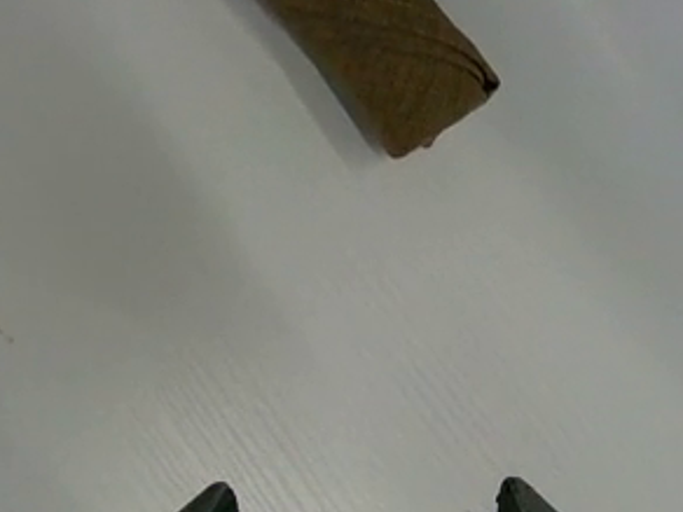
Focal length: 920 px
### Out of the point at (31, 347) and the point at (326, 167), which is closer in?
point at (31, 347)

### What distance separates the point at (380, 85) from the point at (31, 347) in inches? No need to be exact. Just the number.
5

### By how much does the camera's distance to the point at (571, 38) exceed its distance to the point at (5, 230) in inches? No need to be exact. Just the number.
4

### What is the depth value of the point at (380, 85) in inches? No need to be exact. Just the number.
12

### How far away does the point at (426, 78) sit from the point where this was shot in inches? No need to be exact. Just the number.
12

### Find the distance between the point at (225, 321) and the camera. Answer in inches. No need to be exact. Just the number.
11

### What's the straight distance from the point at (225, 321) over to the point at (571, 38) in inches? No need to be exact. Just the number.
7

